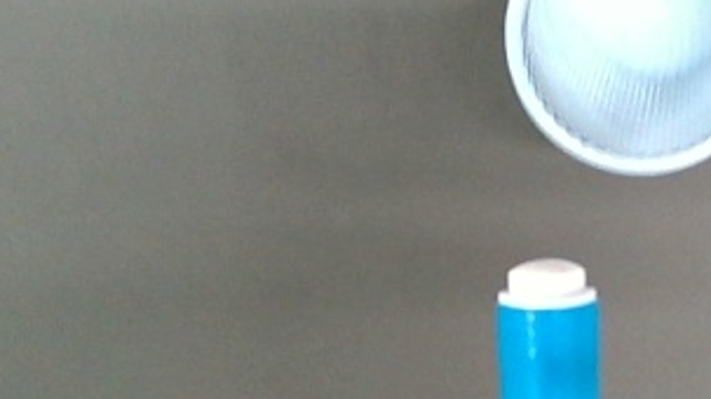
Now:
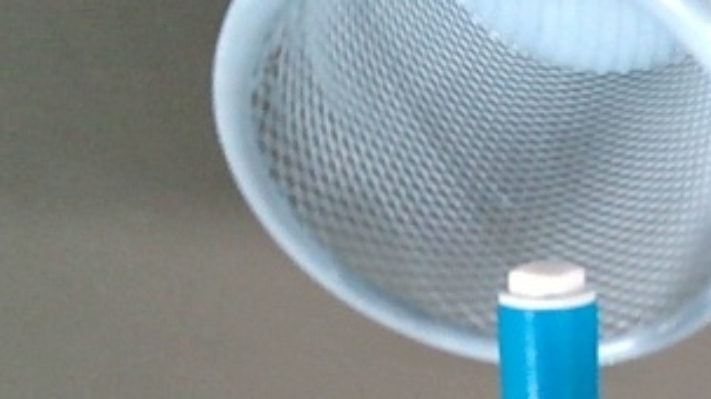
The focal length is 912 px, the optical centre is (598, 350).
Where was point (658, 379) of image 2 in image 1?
[693, 326]
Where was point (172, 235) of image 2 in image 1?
[358, 234]
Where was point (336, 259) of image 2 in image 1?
[544, 108]
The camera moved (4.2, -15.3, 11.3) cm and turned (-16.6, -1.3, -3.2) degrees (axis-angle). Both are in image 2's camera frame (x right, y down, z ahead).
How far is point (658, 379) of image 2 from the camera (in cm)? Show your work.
Match in image 1: (693, 326)
Lens distortion: small
Without the rotation = (693, 326) rotated by (16.6, 1.3, 3.2) degrees = (728, 58)
Disparity in y = 58 - 379 = -321 px
Pixels from centre = 58 - 350 = -292 px
Depth = (focal length * move down - pixels from centre * move ahead) / disparity = (912 * (-15.3) - (-292) * 11.3) / (-321) = (-13953.6 - (-3299.6)) / (-321) = -10654 / (-321) = 33.2 cm
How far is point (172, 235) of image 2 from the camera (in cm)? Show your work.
Match in image 1: (358, 234)
Lens distortion: small
Without the rotation = (358, 234) rotated by (16.6, 1.3, 3.2) degrees = (376, -66)
Disparity in y = -66 - 235 = -301 px
Pixels from centre = -66 - 350 = -416 px
Depth = (focal length * move down - pixels from centre * move ahead) / disparity = (912 * (-15.3) - (-416) * 11.3) / (-301) = (-13953.6 - (-4700.8)) / (-301) = -9252.8 / (-301) = 30.7 cm
